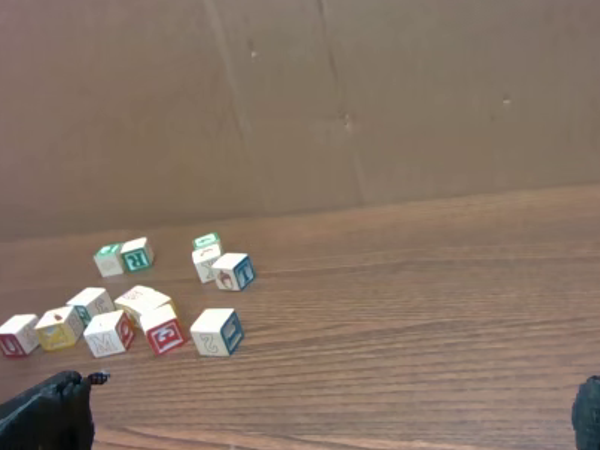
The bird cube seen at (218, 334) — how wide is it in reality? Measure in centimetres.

4.5

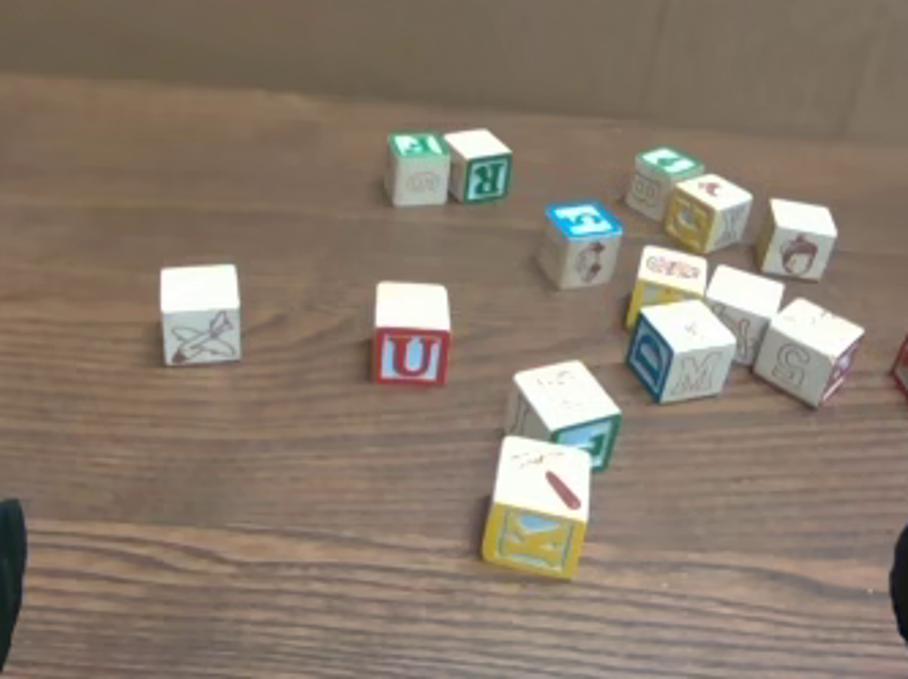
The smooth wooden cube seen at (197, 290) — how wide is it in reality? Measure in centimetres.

2.9

